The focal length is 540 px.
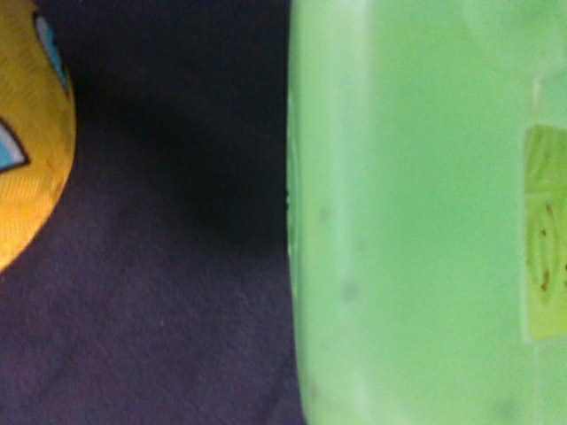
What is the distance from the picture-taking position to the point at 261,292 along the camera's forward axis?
0.218 meters

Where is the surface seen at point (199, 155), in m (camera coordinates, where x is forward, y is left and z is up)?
(0.219, 0.034, 0.024)

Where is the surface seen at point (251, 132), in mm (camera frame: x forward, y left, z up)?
(218, 14, 33)

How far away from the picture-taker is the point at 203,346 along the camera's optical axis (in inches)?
8.62

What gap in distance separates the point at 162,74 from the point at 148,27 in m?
0.020

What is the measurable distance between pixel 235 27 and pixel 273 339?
12.7 centimetres

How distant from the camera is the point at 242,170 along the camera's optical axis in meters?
0.218

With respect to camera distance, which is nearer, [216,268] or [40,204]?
[40,204]

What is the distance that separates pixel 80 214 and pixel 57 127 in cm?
7.0

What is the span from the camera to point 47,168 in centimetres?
15.4

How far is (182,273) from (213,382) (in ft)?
0.151

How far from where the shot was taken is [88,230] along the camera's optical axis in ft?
0.721

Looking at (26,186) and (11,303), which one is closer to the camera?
(26,186)

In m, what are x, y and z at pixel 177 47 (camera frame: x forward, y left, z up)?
(0.218, 0.043, 0.067)

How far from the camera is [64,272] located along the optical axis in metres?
0.220

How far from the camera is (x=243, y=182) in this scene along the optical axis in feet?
0.716

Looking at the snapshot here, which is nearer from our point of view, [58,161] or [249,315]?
[58,161]

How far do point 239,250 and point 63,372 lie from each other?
87 mm

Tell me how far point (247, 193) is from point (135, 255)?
0.170ft

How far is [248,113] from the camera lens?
21.8cm

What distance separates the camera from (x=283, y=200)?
0.714 ft
